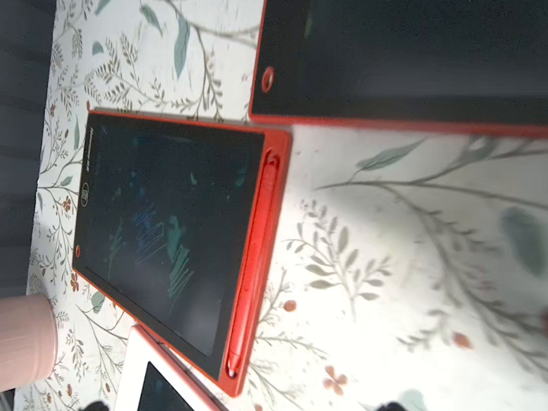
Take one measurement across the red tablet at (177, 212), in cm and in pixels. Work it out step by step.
True span ≈ 14.0 cm
Endpoints: (161, 340), (190, 121)
Span in the image = √((190 - 161)² + (340 - 121)²) = 221 px
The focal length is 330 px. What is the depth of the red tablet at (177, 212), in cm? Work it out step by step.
Distance = focal length · true span / span in the image = 330 · 14.0 / 221 = 20.9 cm
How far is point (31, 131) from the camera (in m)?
0.417
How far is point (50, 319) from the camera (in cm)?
35.9
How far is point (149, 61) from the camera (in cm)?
25.4
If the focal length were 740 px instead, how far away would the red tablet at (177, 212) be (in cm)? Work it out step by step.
Distance = focal length · true span / span in the image = 740 · 14.0 / 221 = 46.9 cm
